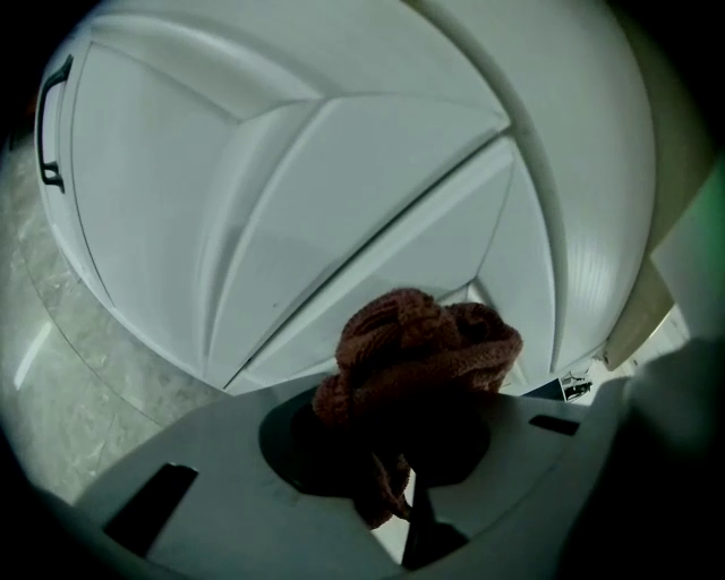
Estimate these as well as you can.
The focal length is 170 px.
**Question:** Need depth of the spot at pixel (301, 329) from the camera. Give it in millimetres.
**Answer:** 75 millimetres

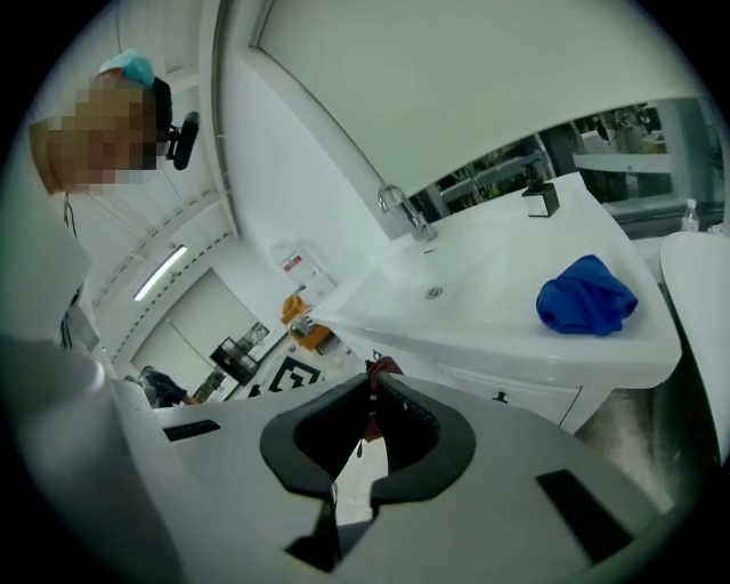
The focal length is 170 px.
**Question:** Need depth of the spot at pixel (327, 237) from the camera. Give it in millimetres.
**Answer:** 1172 millimetres

